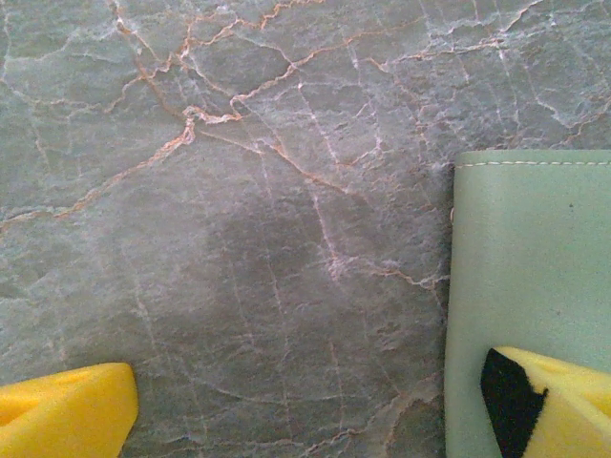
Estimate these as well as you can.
| the small sage grey-green card holder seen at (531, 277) left or right of hand | right |
| Wrist image vertical direction from the tool axis for the small sage grey-green card holder | up |
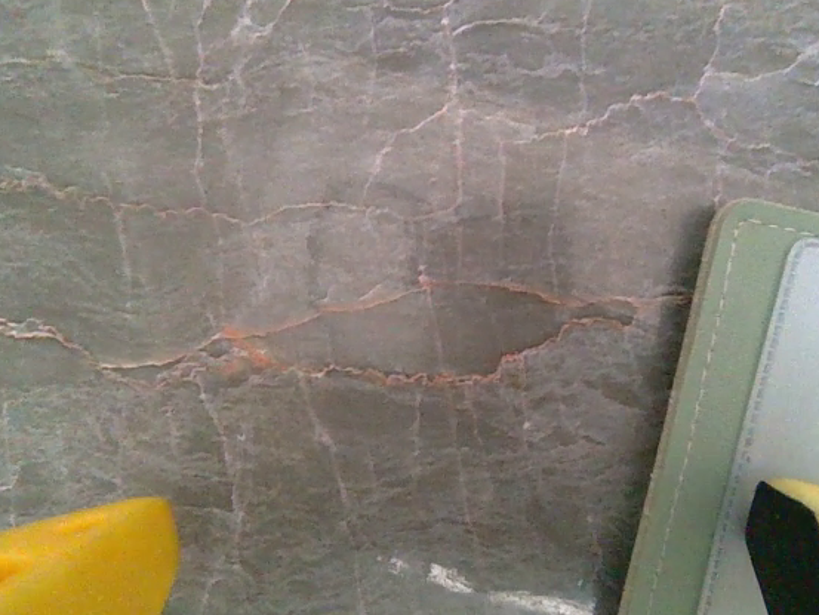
| the sage-green card holder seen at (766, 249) left or right of hand | right |
| Wrist image vertical direction from the tool axis for the sage-green card holder | up |
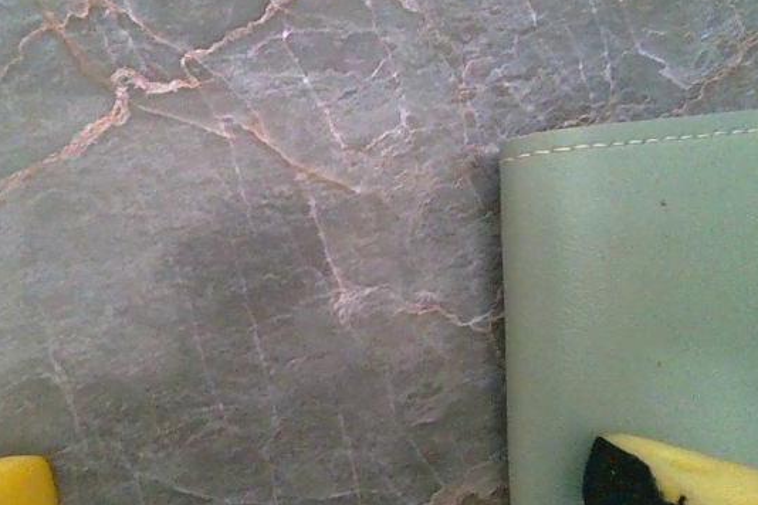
| the wallet left or right of hand | right |
| Wrist image vertical direction from the tool axis for the wallet | up |
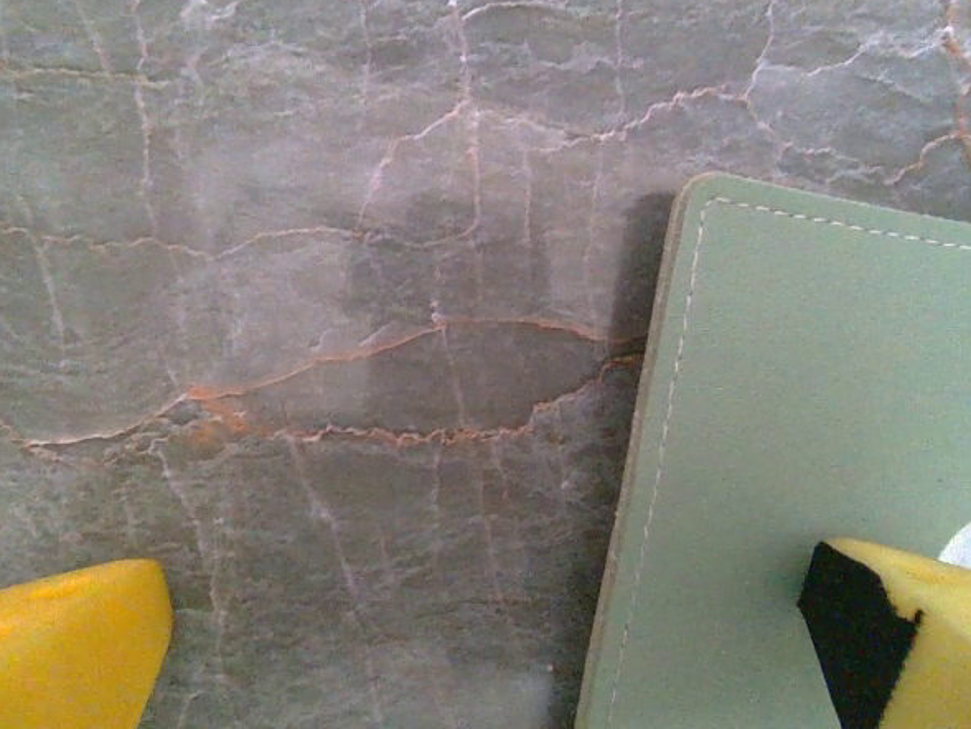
| the sage-green card holder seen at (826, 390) left or right of hand | right |
| Wrist image vertical direction from the tool axis for the sage-green card holder | up |
